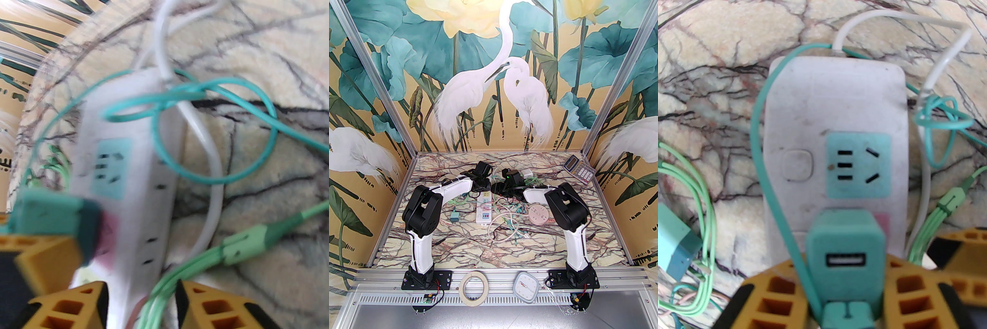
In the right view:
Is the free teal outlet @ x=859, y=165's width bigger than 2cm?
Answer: yes
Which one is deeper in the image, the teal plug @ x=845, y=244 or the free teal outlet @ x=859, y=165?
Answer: free teal outlet
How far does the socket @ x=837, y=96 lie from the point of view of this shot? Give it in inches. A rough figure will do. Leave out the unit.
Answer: 4
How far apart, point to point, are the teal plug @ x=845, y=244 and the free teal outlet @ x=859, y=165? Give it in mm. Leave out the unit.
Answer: 53
